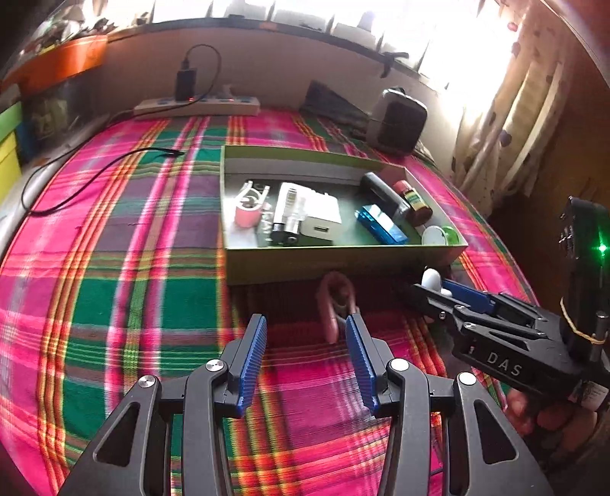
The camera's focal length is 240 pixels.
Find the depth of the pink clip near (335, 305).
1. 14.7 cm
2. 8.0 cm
1
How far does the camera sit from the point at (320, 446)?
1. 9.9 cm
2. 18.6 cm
1
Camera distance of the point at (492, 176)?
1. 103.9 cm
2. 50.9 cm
2
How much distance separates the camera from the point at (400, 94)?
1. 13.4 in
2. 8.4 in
1
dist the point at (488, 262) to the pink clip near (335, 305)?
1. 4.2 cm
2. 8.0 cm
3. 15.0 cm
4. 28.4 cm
4
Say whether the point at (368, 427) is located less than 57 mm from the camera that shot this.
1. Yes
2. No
2
